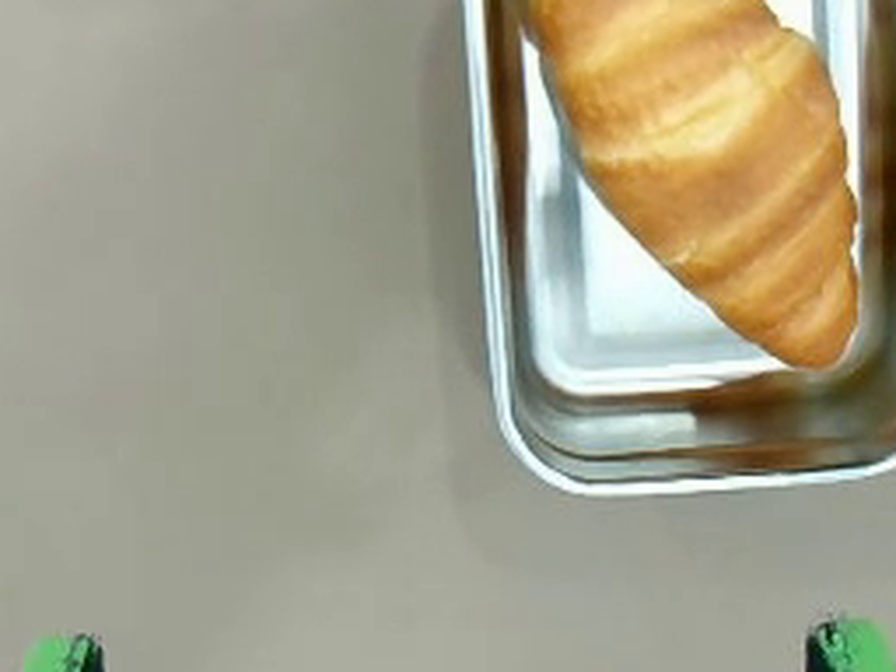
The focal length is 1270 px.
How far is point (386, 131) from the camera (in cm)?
36.3
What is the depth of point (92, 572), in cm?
40.7
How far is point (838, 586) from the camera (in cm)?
39.6
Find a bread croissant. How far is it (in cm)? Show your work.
Location: (708, 127)
Opposite edges: (612, 213), (793, 32)
Span in pixels = √((793 - 612)² + (213 - 32)²) = 256 px
True span ≈ 6.7 cm
Depth = focal length × true span / span in pixels = 1270 × 6.7 / 256 = 33.2 cm
